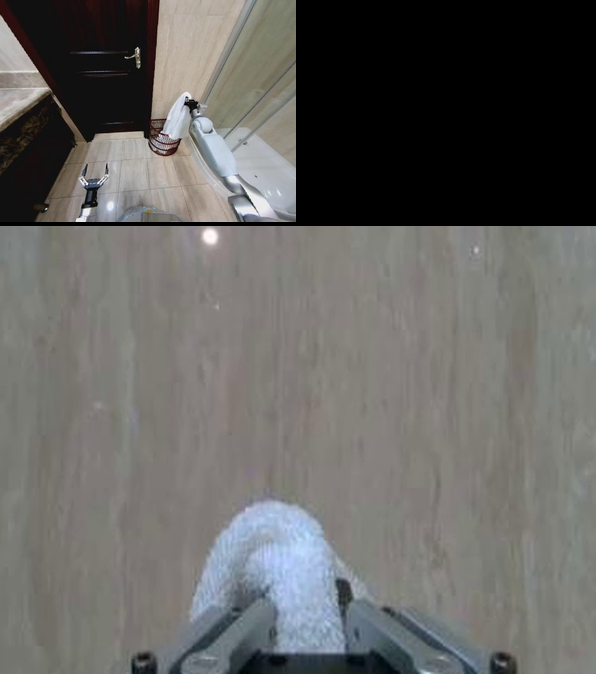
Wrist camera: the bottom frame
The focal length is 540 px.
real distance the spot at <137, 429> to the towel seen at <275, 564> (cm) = 22.8
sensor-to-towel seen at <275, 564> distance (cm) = 18.2
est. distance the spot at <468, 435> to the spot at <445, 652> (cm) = 26.1
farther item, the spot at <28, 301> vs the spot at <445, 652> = spot at <28, 301>
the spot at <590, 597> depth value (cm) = 39.8
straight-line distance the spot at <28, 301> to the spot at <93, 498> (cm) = 11.7
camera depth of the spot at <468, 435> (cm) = 39.5
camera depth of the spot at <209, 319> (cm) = 38.3
